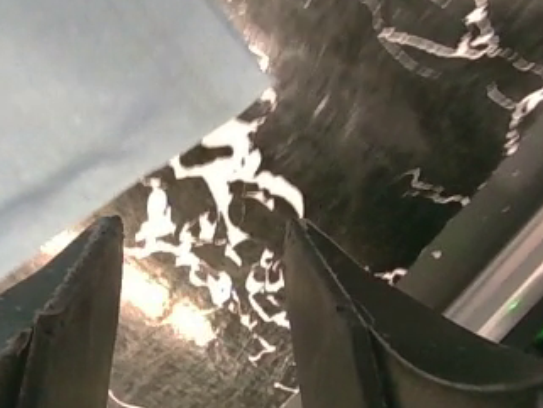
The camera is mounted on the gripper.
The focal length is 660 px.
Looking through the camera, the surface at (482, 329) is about 269 millimeters away.
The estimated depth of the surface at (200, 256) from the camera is 230 millimeters.
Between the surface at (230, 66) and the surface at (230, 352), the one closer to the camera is the surface at (230, 66).
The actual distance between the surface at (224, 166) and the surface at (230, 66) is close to 34 millimeters.
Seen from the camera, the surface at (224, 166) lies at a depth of 219 millimeters.
